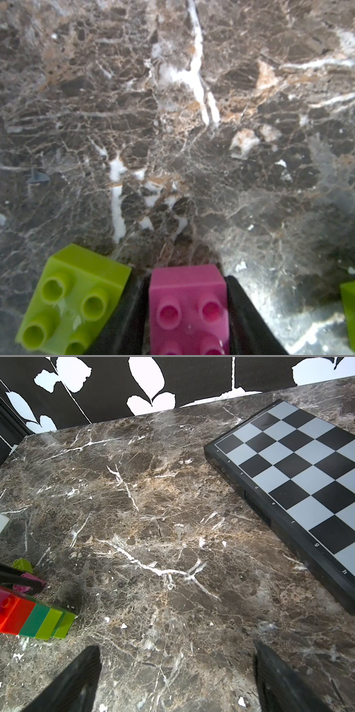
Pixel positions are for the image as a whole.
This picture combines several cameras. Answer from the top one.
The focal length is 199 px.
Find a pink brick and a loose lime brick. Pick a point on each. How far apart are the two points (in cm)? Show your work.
Pink brick: at (188, 307), depth ≈ 7.7 cm
Loose lime brick: at (71, 301), depth ≈ 7.5 cm
Gap across the image ≈ 4.4 cm
Depth gap = 7.7 - 7.5 = 0.2 cm
Straight-line distance = √(gap across the image² + depth gap²) = √(4.4² + 0.2²) = 4.4 cm
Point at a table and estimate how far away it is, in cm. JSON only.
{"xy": [180, 122], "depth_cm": 10.2}
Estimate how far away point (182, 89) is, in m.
0.103
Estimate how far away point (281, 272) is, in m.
0.101
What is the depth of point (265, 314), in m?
0.100
